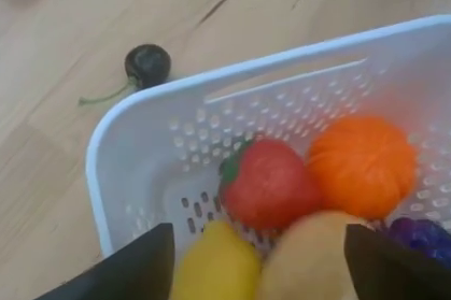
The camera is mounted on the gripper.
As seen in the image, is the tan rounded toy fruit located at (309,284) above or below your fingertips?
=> below
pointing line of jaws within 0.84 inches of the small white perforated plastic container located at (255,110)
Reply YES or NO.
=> NO
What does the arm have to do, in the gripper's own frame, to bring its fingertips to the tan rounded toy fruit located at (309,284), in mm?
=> 24 millimetres to the right; 28 millimetres down; 16 millimetres forward
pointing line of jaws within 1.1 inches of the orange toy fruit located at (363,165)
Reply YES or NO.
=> NO
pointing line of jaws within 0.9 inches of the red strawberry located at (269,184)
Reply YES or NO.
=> YES
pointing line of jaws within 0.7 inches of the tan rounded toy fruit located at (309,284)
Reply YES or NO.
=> NO
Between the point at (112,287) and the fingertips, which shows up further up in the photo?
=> the fingertips
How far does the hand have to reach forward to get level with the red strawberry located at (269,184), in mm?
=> 47 millimetres
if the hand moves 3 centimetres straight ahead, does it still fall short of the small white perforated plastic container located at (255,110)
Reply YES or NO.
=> YES
